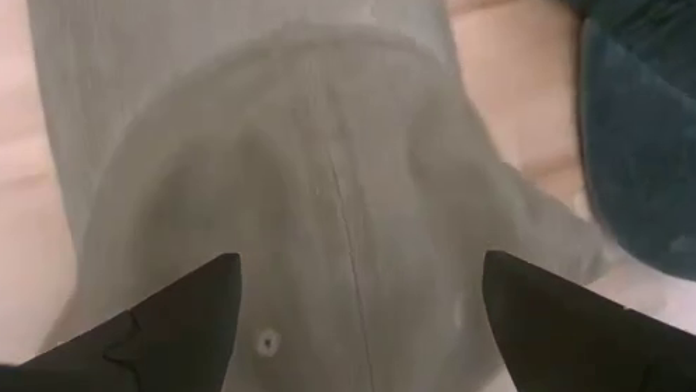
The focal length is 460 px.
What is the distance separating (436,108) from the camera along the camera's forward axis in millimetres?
126

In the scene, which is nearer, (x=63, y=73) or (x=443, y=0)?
(x=63, y=73)

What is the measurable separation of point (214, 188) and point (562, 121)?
0.547 feet

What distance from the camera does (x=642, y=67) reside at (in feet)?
0.629

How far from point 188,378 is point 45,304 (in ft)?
0.353

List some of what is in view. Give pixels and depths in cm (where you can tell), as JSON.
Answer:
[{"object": "tan crown", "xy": [326, 219]}, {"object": "green cap", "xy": [682, 105], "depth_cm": 19.2}]

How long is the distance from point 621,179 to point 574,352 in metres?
0.164

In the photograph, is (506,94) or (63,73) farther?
(506,94)

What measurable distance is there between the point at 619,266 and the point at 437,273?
16.0 cm

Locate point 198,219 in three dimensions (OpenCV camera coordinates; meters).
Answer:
(-0.037, 0.006, 0.109)

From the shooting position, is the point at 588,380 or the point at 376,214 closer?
the point at 588,380

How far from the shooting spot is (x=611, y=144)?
0.684ft

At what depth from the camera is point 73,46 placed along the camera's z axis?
0.408 feet

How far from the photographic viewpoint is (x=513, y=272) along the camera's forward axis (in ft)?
0.314

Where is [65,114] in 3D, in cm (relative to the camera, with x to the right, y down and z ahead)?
(-8.7, -2.5, 13.4)

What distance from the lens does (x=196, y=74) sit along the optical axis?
111 mm

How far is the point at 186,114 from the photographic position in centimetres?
11.1

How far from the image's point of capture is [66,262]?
14.8cm
